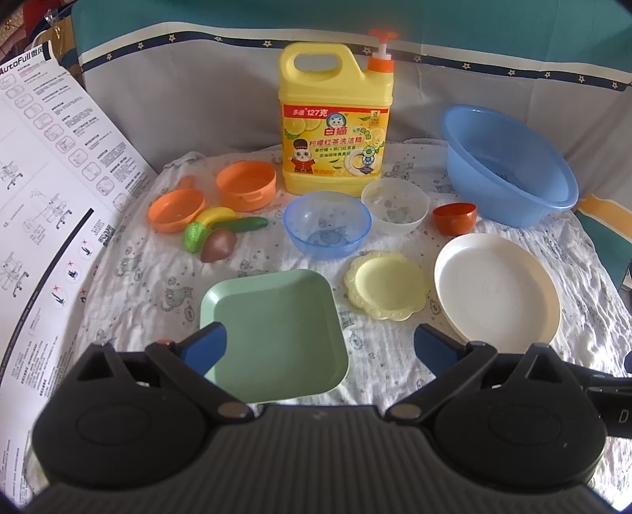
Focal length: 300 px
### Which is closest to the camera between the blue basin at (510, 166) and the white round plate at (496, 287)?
Closer: the white round plate

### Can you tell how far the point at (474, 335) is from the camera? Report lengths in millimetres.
About 289 mm.

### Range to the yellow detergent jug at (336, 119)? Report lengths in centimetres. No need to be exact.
Around 35 cm.

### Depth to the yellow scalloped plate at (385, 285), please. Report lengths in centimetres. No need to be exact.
33 cm.

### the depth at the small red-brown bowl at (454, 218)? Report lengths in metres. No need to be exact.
About 0.36 m.

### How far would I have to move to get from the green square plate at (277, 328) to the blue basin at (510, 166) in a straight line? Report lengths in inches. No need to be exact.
It comes to 22 in.

